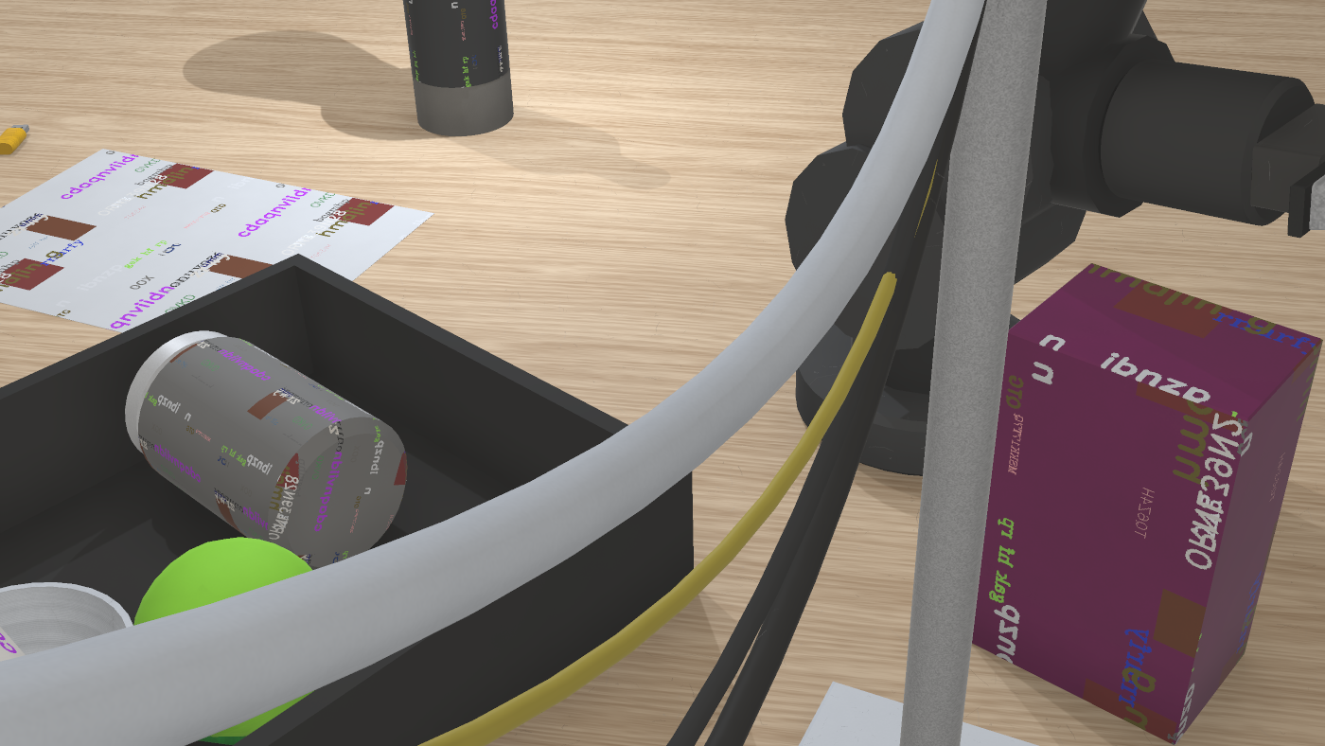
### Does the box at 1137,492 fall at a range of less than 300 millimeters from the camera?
Nope.

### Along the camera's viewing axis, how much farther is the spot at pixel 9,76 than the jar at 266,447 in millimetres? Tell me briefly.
Just about 597 millimeters.

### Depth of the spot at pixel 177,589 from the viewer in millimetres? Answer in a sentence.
The camera is 615 millimeters from the spot at pixel 177,589.

